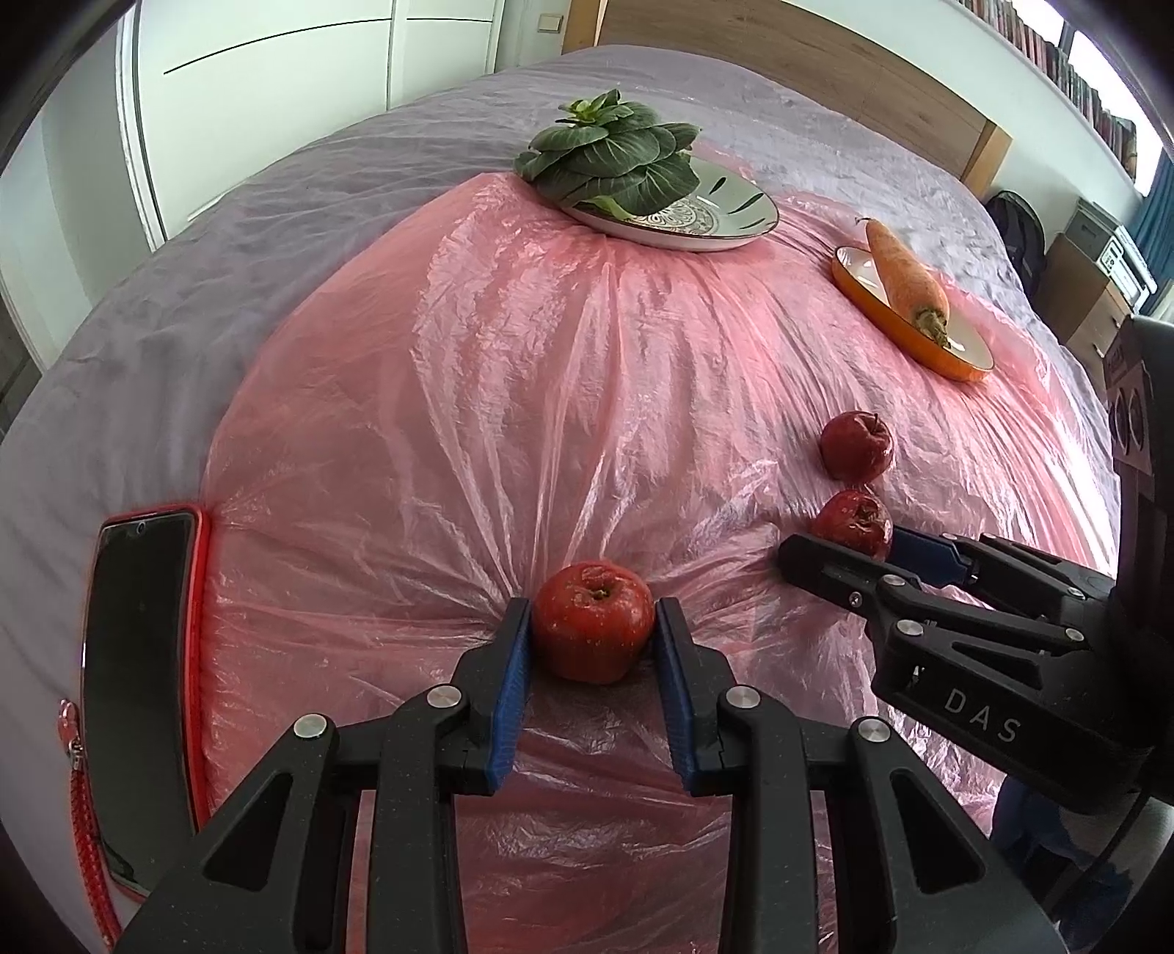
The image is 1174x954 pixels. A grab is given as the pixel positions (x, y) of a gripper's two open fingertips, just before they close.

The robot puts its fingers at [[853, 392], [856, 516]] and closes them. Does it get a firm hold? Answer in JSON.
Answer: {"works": false, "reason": "blocked"}

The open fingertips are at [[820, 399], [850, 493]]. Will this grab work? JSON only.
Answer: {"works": false, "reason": "slips"}

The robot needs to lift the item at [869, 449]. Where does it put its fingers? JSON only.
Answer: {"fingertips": [[784, 411], [915, 478]]}

